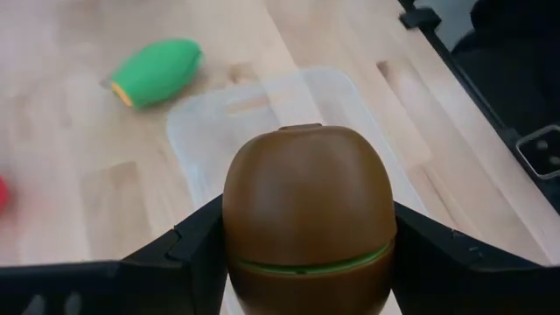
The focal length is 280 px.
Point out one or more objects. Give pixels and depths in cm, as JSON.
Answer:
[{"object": "tupperware", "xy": [289, 104], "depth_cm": 29.3}, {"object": "brown kiwi", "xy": [304, 192], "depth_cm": 6.8}]

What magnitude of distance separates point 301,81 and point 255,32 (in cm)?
8.5

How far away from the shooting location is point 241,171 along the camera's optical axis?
77 mm

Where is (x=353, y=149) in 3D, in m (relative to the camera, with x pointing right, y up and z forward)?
(0.019, 0.003, 0.076)

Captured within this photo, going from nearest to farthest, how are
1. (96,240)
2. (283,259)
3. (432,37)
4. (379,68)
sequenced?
(283,259)
(96,240)
(379,68)
(432,37)

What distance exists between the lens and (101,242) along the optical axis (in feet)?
0.729

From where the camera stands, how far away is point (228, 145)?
0.267m

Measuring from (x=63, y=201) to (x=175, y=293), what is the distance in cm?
23.9

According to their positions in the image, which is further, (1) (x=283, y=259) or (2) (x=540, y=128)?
(2) (x=540, y=128)

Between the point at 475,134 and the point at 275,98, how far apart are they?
8.72 inches

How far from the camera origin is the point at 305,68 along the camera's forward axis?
315 mm

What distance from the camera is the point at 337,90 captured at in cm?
30.7

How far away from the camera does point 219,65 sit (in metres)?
0.303

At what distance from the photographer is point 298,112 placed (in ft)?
0.953

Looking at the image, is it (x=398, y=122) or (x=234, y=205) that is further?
(x=398, y=122)

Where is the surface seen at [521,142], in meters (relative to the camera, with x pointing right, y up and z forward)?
(0.250, 0.019, 0.294)

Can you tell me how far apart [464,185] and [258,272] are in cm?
28.1

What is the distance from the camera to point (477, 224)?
0.265 meters
